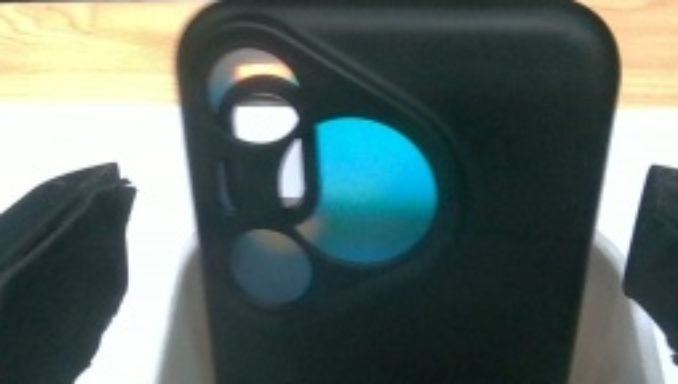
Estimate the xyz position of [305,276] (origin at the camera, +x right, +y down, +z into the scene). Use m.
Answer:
(-0.007, 0.016, 0.113)

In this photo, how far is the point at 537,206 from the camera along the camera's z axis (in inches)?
4.11

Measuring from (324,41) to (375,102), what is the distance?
13 mm

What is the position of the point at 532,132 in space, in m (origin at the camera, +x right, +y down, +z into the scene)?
(0.033, -0.010, 0.099)

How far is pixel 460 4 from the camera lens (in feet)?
0.31

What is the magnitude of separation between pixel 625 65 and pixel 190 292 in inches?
10.32

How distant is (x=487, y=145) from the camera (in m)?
0.10

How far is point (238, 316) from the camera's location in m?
0.12

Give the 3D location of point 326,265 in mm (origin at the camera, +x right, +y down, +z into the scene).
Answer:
(-2, 14, 112)

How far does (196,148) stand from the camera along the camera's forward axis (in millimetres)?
105

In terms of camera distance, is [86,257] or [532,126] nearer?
[86,257]

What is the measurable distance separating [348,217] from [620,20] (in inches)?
10.79

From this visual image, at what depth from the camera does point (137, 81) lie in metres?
0.31

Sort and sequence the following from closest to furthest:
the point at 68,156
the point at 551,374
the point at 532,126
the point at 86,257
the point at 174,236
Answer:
the point at 86,257, the point at 532,126, the point at 551,374, the point at 174,236, the point at 68,156

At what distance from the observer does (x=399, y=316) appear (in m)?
0.12

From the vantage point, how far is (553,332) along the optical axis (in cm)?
11.5

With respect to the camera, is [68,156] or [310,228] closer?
[310,228]

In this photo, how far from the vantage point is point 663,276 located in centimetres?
8.5

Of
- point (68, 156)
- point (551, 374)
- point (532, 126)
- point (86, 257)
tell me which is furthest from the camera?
point (68, 156)

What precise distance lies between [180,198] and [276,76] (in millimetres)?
159

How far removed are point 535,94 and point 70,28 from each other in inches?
12.49

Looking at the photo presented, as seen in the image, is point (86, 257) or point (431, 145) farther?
point (431, 145)

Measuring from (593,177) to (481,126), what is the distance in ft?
0.06
